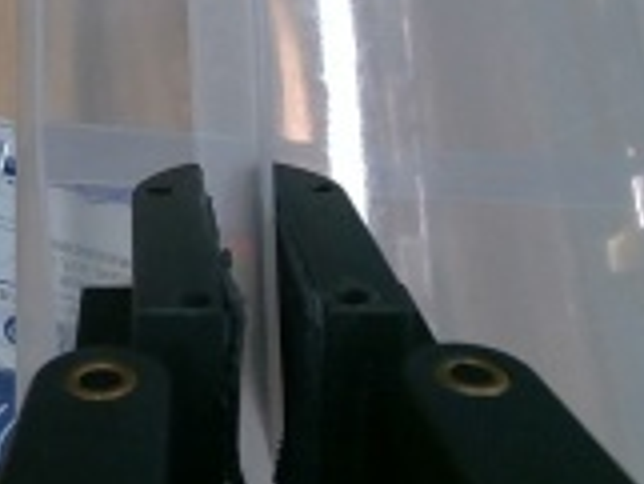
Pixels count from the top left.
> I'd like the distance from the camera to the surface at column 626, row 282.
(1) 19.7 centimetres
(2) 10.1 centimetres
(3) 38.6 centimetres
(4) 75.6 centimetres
(1) 19.7 centimetres
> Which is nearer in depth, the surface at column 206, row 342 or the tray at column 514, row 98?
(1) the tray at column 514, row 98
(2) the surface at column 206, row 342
(2) the surface at column 206, row 342
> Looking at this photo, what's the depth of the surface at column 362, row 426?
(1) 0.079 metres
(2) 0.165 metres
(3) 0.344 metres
(1) 0.079 metres
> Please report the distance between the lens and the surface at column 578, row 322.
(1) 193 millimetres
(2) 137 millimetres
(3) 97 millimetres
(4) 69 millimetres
(1) 193 millimetres
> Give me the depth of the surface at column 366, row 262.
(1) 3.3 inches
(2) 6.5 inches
(1) 3.3 inches
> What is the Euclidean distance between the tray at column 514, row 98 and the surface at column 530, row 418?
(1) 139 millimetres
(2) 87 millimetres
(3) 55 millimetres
(1) 139 millimetres
